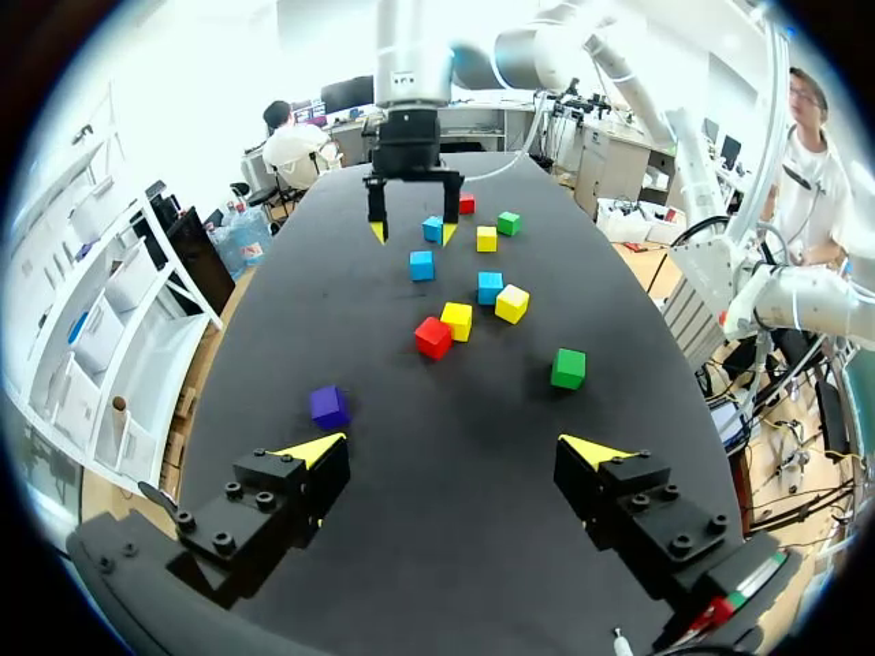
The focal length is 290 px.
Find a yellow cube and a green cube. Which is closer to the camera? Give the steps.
Yellow cube: at (512, 304), depth ≈ 32.9 cm
Green cube: at (569, 365), depth ≈ 27.3 cm
Comparison: 27.3 < 32.9
Closer to the camera: green cube
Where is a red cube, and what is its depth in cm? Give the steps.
Pixel: (432, 334)
Opposite edges: (423, 353), (442, 323)
Apparent size = √((442 - 423)² + (353 - 323)²) = 36 px
Actual size ≈ 3.9 cm
Depth = focal length × actual size / apparent size = 290 × 3.9 / 36 = 31.4 cm
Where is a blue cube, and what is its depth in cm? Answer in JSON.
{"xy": [490, 280], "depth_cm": 35.6}
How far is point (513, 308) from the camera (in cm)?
33.1
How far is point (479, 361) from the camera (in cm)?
31.7
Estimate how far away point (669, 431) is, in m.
0.242
